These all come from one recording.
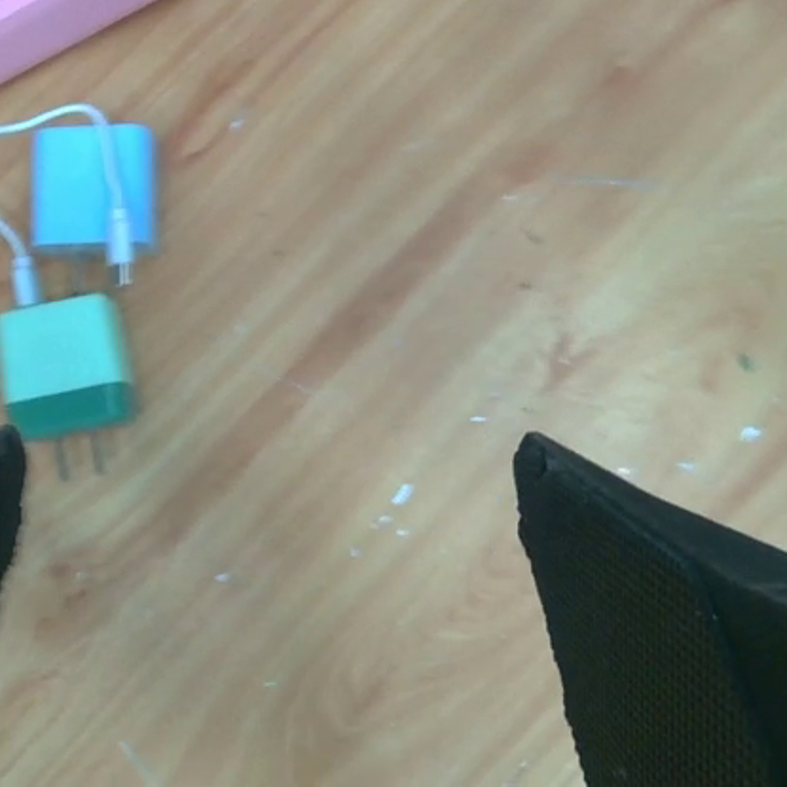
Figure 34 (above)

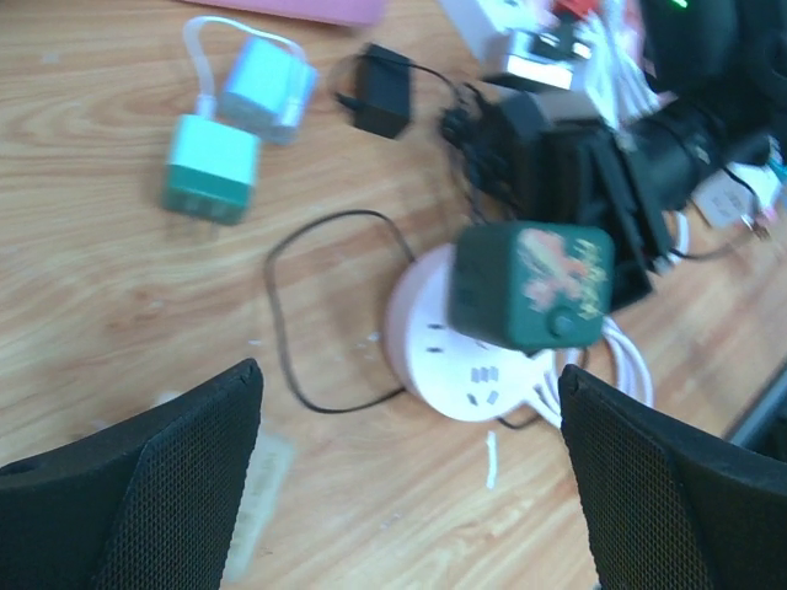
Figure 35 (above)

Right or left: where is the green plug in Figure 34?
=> Left
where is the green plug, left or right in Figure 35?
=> Right
